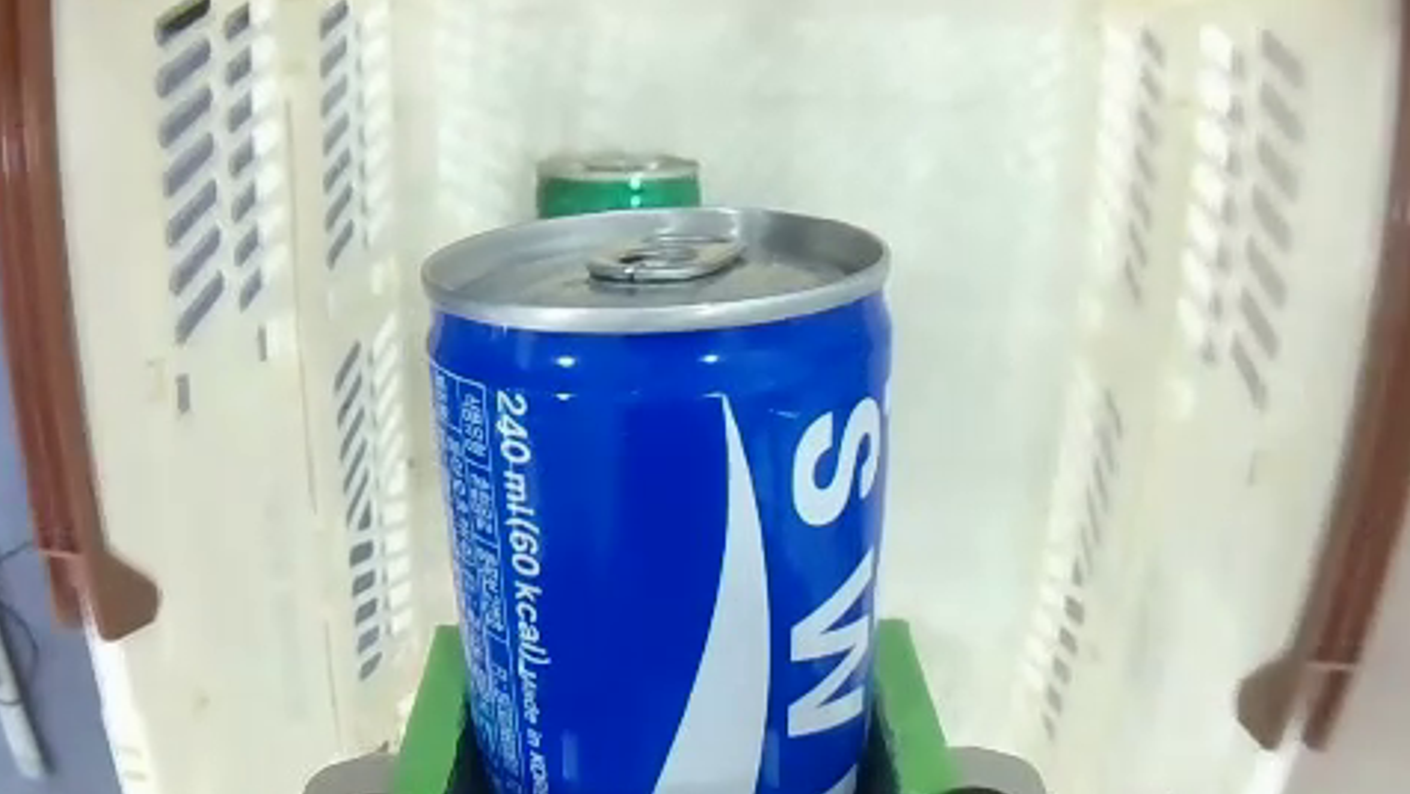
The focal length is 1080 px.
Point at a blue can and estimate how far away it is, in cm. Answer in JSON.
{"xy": [656, 599], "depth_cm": 10.0}
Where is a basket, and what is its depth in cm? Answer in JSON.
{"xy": [10, 244], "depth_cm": 17.6}
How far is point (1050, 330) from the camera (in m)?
0.34
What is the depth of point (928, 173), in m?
0.34
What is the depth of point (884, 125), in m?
0.33
